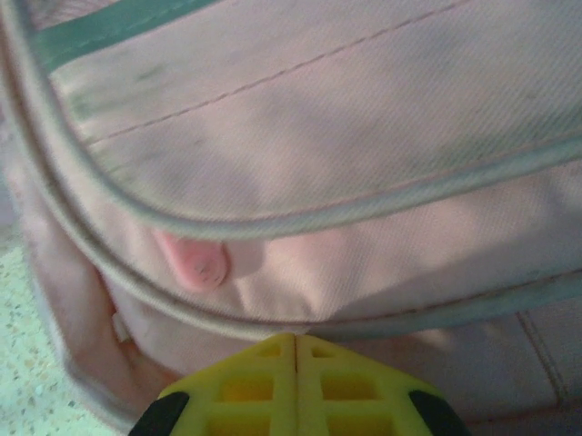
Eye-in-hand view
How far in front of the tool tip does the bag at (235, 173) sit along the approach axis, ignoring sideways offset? 2.1 cm
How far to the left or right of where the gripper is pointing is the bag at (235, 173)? 1.6 cm to the left
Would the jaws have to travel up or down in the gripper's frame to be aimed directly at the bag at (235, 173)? up
